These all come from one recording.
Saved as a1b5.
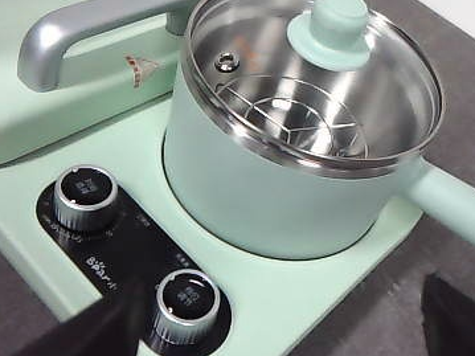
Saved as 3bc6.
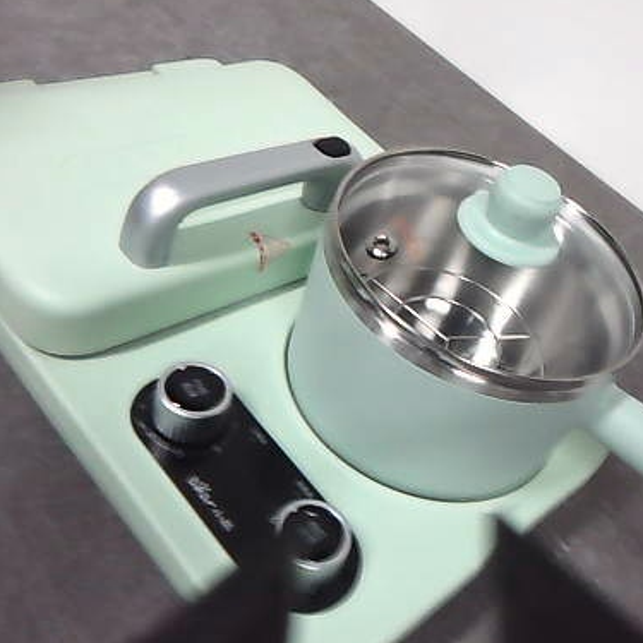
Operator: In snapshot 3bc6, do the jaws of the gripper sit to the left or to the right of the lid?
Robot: Left.
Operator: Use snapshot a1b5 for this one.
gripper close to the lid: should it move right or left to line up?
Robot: Right.
